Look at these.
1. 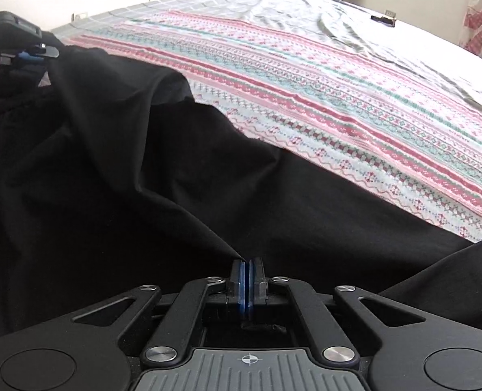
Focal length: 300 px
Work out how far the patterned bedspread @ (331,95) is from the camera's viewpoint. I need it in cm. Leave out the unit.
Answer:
40.8
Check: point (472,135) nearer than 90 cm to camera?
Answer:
yes
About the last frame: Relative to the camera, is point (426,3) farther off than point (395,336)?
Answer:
yes
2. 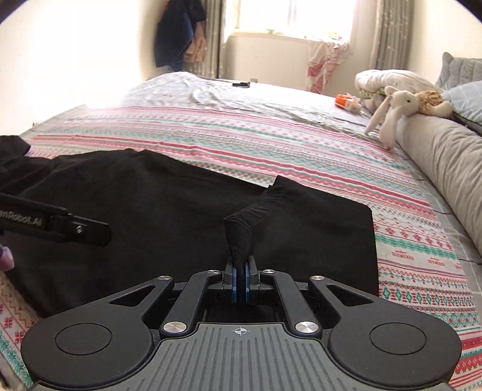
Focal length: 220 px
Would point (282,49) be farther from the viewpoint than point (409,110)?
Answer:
yes
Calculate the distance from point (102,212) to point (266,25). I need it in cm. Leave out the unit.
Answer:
259.7
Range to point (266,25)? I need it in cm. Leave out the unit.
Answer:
184.5
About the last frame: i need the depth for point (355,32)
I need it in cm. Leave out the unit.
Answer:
154.8
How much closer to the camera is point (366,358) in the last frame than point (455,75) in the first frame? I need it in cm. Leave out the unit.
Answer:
58.0
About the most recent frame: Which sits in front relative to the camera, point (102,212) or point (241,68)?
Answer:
point (102,212)
